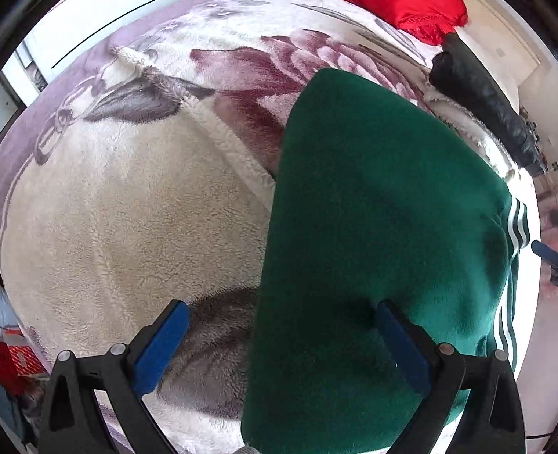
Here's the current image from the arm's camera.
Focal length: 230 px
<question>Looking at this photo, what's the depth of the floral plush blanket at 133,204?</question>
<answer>around 18.3 cm</answer>
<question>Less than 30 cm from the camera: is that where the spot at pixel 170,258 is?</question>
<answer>yes</answer>
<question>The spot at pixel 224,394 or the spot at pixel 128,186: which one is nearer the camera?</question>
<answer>the spot at pixel 224,394</answer>
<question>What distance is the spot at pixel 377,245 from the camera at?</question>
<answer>around 12.1 cm</answer>
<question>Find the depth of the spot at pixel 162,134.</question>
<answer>around 20.6 cm</answer>
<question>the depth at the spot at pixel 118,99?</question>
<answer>around 21.9 cm</answer>
